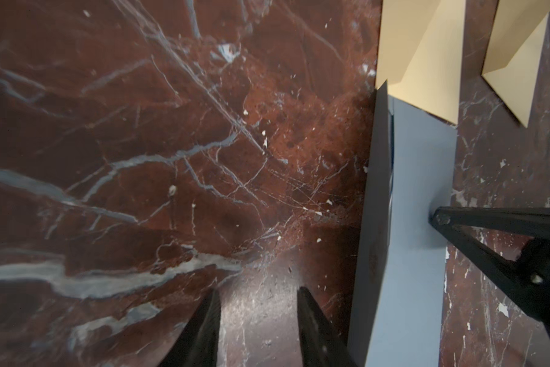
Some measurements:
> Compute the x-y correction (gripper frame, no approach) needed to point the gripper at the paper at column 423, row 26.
5.7 inches to the right, then 4.8 inches up
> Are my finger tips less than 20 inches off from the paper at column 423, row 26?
yes
